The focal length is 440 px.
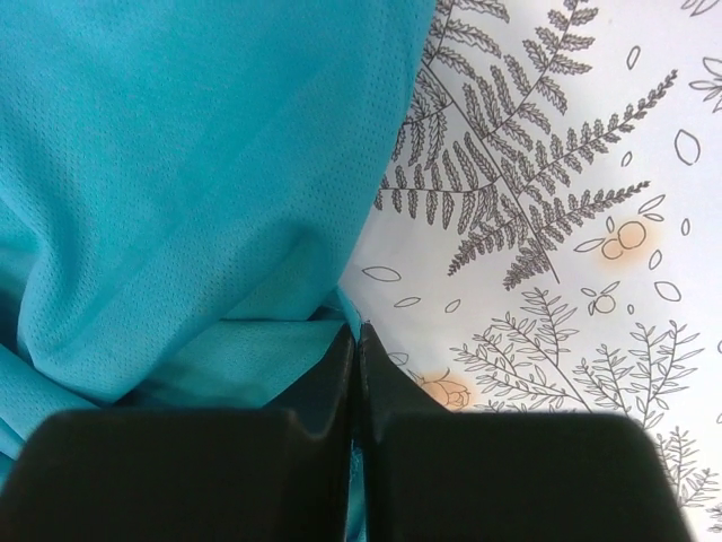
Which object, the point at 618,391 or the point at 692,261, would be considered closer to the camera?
the point at 692,261

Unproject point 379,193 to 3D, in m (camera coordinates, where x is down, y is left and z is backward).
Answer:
(-0.024, -0.005, -0.132)

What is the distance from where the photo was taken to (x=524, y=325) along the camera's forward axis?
0.488 feet

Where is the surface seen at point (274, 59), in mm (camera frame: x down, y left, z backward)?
(-56, 22, -113)

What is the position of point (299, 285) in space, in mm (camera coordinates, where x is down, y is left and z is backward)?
(3, 19, -137)

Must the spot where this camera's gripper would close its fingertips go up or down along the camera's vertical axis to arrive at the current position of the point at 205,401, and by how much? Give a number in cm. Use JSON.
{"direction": "down", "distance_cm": 2.5}

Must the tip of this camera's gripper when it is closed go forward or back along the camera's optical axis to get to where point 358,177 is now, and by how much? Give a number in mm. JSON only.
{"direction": "back", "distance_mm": 30}

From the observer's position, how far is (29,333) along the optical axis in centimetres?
13.8

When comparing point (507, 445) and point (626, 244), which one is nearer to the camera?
point (507, 445)

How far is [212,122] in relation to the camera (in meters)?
0.122

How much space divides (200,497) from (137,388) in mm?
143

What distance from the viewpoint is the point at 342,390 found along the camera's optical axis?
90 mm

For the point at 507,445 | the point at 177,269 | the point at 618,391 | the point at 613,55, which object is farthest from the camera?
the point at 618,391

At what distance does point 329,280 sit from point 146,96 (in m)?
0.073

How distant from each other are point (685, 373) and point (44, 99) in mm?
218

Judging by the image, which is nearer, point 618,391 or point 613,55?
point 613,55

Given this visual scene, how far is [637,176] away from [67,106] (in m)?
0.160

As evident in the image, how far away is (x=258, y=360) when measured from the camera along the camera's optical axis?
14.7 centimetres

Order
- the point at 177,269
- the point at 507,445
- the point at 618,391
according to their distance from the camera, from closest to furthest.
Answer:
the point at 507,445 < the point at 177,269 < the point at 618,391

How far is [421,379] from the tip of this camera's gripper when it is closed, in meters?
0.033

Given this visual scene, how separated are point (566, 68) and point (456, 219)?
0.048 meters

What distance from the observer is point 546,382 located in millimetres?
159

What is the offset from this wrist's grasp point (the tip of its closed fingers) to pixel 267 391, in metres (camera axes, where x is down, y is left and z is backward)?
(0.020, 0.030, -0.001)

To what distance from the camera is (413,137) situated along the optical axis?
12.3 cm

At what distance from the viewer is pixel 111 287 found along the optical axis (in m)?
0.136

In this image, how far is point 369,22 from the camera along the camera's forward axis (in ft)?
0.344
